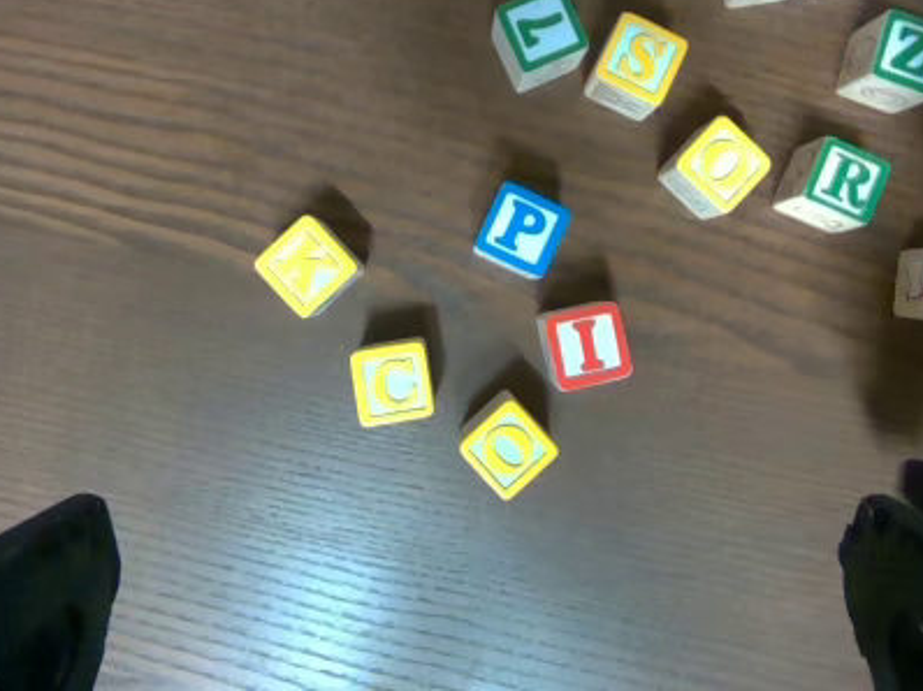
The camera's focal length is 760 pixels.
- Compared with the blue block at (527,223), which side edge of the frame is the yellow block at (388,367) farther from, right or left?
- right
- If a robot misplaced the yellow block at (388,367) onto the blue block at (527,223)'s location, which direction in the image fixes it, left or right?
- left
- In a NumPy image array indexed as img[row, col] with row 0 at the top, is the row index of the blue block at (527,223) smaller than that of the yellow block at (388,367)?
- yes
